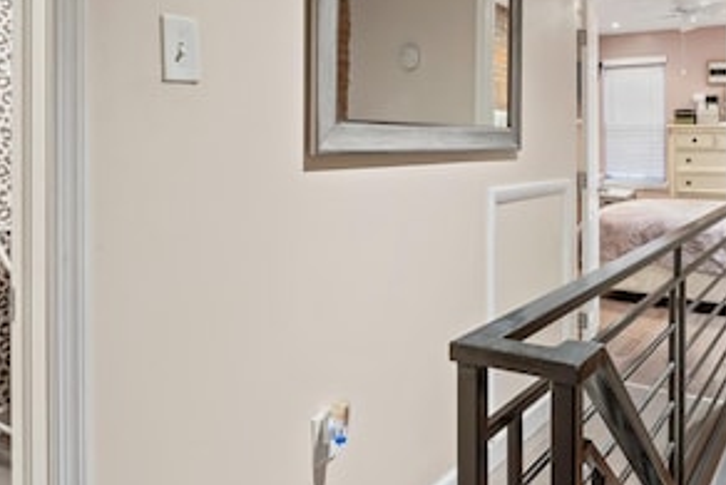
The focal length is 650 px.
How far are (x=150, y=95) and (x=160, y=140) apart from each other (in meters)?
0.09

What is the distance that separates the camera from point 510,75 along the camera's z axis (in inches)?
93.6

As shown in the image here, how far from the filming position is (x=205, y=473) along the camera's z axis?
149 cm

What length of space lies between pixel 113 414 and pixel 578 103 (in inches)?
97.6

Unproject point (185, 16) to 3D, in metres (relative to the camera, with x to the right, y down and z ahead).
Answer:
(-0.35, -0.46, 1.31)

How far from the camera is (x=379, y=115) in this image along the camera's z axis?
6.02ft

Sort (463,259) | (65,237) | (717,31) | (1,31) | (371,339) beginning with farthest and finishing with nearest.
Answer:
1. (717,31)
2. (1,31)
3. (463,259)
4. (371,339)
5. (65,237)

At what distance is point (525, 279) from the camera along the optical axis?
8.60 ft

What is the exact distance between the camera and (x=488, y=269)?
235 cm

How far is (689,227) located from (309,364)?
1.20 meters

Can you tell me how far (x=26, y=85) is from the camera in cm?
119

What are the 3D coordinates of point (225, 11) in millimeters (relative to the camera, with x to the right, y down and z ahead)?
(-286, -501, 1379)

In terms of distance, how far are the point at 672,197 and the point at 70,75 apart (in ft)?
22.8

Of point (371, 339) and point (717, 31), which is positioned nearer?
point (371, 339)

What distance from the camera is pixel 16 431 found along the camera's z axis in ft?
4.22

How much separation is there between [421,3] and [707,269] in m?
3.39

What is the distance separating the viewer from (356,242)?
1.80 m

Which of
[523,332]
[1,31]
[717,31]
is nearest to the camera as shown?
[523,332]

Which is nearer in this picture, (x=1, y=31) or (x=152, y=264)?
(x=152, y=264)

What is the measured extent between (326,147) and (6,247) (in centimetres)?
196

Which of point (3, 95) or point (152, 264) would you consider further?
point (3, 95)

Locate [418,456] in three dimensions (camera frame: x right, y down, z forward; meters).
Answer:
(0.20, 0.65, 2.13)

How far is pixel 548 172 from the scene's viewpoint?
2749mm
